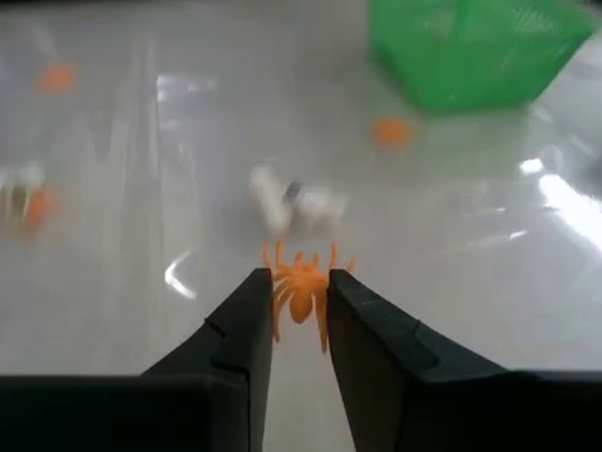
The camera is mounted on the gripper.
1. Find the depth of the spot at column 519, row 306. Roughly is fine.
The camera is separated from the spot at column 519, row 306 by 19 cm.
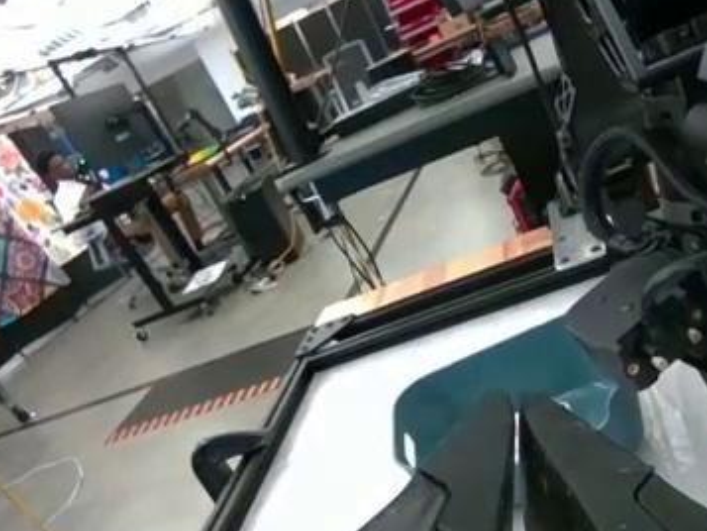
2. Find the depth of the spot at column 0, row 0. Roughly is fine.
The camera is separated from the spot at column 0, row 0 by 528 cm.
